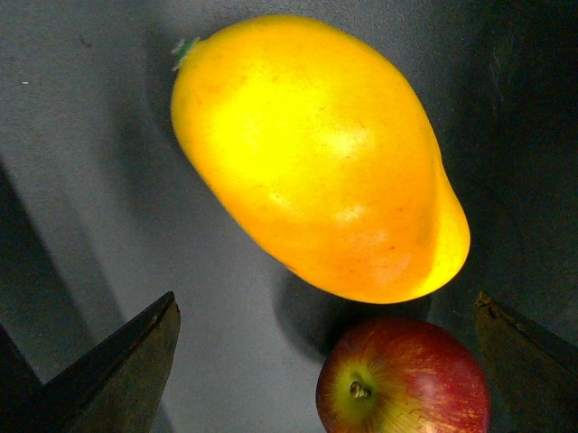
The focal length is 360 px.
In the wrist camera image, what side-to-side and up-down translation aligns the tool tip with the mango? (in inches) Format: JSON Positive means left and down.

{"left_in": 0.1, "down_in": -1.6}

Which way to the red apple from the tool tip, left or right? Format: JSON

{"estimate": "right"}

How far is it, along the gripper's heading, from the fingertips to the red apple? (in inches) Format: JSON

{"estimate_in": 0.4}

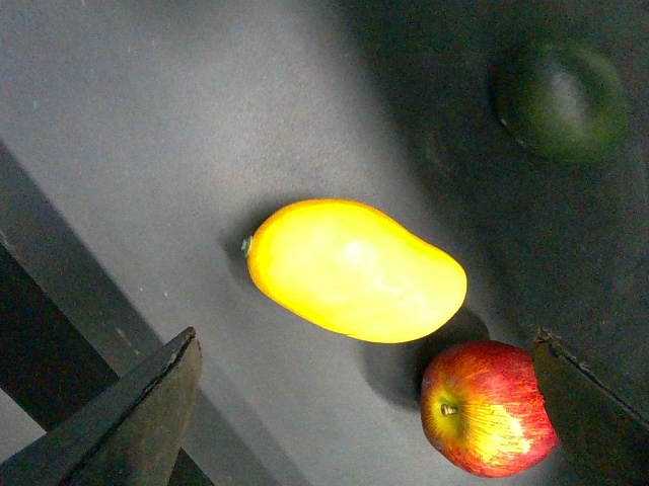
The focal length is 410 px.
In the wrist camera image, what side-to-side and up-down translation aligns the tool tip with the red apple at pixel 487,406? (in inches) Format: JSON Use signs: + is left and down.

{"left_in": -2.8, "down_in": 3.7}

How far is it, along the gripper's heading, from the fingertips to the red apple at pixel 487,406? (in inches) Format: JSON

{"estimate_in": 2.2}

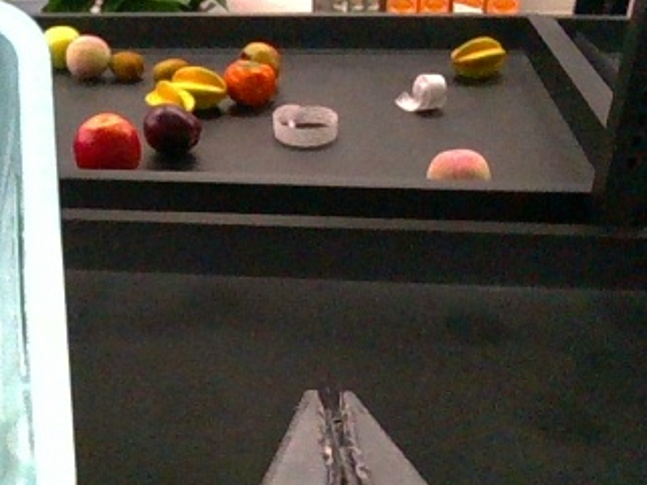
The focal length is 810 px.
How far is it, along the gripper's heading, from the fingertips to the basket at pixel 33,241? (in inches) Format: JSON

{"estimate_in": 9.9}

